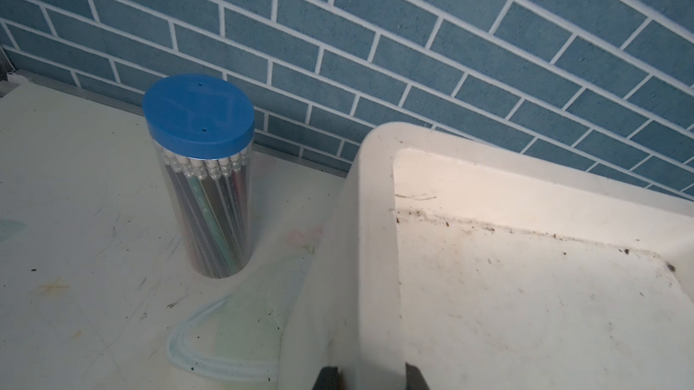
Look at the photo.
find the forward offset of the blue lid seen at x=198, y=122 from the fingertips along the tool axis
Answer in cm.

About 13.2 cm.

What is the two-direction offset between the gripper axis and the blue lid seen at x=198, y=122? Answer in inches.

You'd move 4.5 in left and 2.0 in up.

